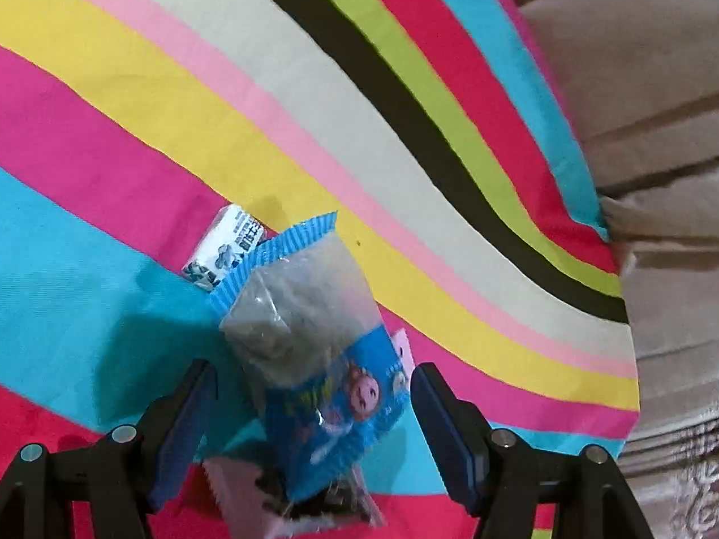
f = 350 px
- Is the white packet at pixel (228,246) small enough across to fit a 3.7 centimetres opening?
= yes
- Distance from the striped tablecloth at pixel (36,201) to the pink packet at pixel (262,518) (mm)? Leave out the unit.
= 133
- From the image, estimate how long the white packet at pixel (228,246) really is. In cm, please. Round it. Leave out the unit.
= 3
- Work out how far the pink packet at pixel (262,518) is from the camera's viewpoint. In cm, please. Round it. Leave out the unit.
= 10
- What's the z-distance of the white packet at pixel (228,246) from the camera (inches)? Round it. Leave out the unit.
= 5
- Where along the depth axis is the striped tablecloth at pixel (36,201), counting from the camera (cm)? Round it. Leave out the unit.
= 9
